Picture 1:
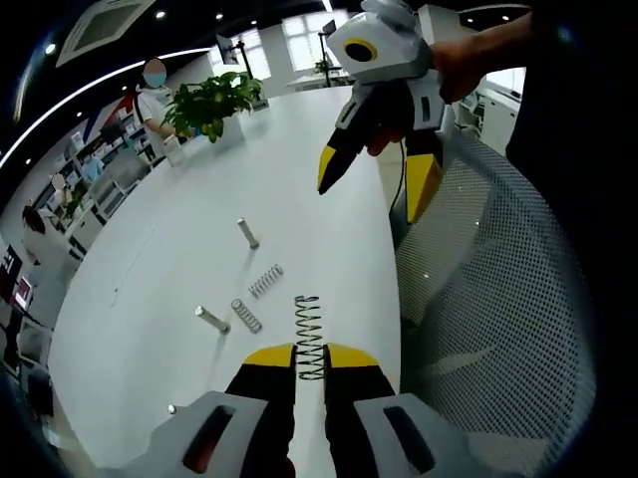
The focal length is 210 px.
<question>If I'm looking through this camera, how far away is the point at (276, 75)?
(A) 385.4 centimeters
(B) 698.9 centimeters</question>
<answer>(A)</answer>
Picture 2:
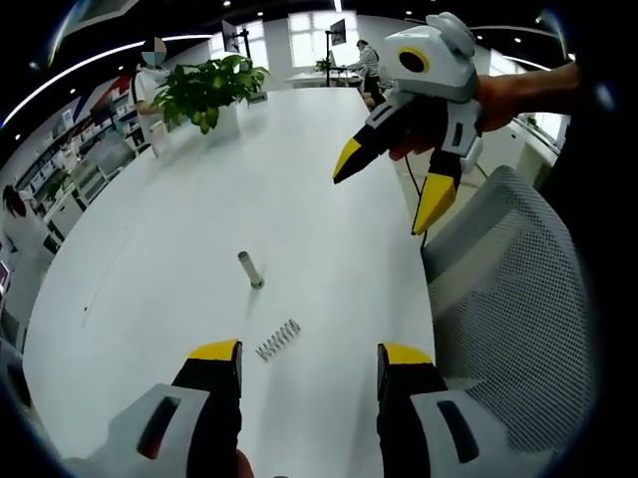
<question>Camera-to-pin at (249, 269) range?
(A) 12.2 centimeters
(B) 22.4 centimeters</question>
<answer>(B)</answer>
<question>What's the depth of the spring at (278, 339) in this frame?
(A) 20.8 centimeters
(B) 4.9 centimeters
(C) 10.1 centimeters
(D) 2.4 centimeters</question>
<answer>(A)</answer>
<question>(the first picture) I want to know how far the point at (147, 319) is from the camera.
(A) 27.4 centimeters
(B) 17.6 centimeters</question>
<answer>(A)</answer>
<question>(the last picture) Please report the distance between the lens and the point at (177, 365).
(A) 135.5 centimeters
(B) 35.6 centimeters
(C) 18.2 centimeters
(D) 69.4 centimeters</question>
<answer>(C)</answer>
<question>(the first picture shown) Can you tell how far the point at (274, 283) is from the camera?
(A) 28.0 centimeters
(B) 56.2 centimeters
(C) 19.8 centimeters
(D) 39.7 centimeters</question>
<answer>(A)</answer>
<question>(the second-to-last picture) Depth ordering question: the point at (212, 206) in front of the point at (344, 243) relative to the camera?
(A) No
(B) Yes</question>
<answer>(A)</answer>
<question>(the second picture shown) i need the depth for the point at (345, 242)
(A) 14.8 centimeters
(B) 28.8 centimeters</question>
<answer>(B)</answer>
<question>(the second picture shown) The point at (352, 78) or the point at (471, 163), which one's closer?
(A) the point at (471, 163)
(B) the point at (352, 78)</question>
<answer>(A)</answer>
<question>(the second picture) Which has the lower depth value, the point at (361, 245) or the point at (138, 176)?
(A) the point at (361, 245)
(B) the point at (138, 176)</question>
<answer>(A)</answer>
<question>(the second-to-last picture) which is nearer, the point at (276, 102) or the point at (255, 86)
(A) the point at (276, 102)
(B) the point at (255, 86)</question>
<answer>(B)</answer>
